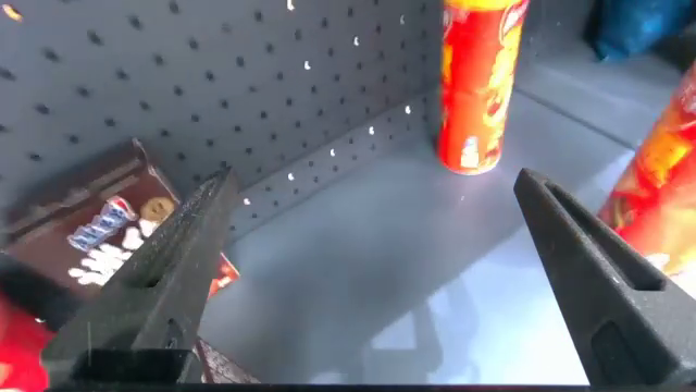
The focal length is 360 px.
<question>What's the distance to the spot at column 568, row 366 from the camera position?
[A] 352 millimeters
[B] 249 millimeters</question>
<answer>[B]</answer>
<question>Does the spot at column 289, row 36 appear deeper in the image than the spot at column 253, row 248?
[A] No
[B] Yes</question>
<answer>[A]</answer>
<question>Compute the depth of the spot at column 408, row 123 in camera coordinates.
[A] 676 millimeters
[B] 402 millimeters</question>
<answer>[B]</answer>
